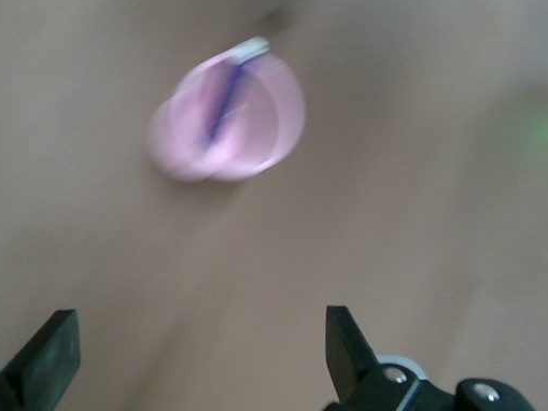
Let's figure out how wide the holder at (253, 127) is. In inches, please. Just about 4.6 in.
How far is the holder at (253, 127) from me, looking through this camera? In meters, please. Somewhere near 0.404 m.
